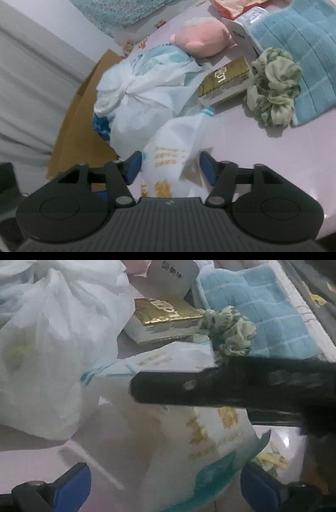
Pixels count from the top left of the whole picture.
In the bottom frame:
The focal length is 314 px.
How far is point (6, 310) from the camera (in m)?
0.166
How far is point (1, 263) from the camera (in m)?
0.167
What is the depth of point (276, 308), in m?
0.355
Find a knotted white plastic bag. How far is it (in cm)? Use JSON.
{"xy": [6, 308], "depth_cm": 16.6}
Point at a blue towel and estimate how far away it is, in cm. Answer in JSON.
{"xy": [262, 308], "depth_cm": 34.3}
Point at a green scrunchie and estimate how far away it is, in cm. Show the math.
Pixel: (231, 331)
Endpoints: (208, 338), (253, 323)
Size in the image = √((253 − 208)² + (338 − 323)²) = 47 px
Physical size ≈ 5.0 cm
Distance = focal length × physical size / size in the image = 314 × 5.0 / 47 = 33.4 cm
